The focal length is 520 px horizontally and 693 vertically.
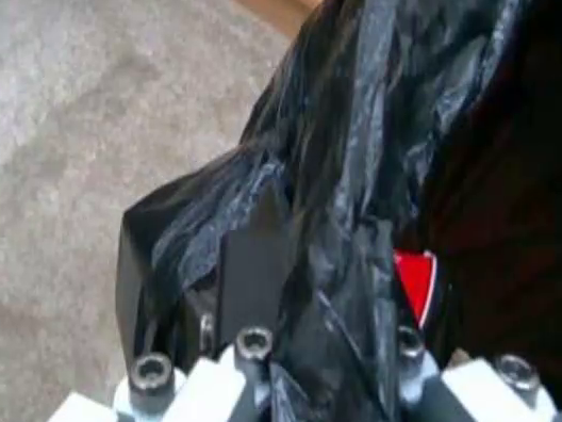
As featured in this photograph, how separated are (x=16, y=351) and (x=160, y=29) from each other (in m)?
0.400

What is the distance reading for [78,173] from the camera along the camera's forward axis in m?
0.527

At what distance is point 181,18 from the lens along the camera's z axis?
0.734 meters

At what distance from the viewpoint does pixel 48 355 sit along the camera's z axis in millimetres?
419

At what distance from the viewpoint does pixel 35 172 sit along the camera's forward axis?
510 millimetres

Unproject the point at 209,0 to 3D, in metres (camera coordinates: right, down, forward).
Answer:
(-0.109, -0.237, 0.781)

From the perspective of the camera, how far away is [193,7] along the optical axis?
756mm

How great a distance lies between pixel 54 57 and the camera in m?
0.603

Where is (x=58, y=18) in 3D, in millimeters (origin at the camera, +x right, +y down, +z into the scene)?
(-282, -182, 642)

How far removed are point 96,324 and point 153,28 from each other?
0.362 meters

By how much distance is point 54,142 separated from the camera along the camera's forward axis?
538 millimetres

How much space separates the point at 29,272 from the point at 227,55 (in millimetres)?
370

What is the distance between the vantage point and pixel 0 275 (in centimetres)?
44.0

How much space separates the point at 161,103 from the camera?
2.054 feet

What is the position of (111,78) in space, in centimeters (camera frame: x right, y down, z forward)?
(-20.6, -12.0, 62.0)

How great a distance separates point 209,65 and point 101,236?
0.271 m
